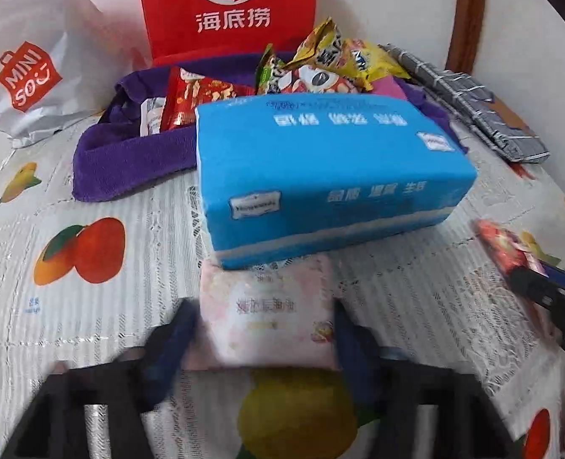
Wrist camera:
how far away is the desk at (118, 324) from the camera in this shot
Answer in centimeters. 10.9 cm
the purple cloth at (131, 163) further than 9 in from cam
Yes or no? no
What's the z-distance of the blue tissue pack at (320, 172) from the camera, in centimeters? 10.0 cm
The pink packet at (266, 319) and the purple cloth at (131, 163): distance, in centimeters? 13.4 cm
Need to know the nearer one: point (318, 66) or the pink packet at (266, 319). the pink packet at (266, 319)
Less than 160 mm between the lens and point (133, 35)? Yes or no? no
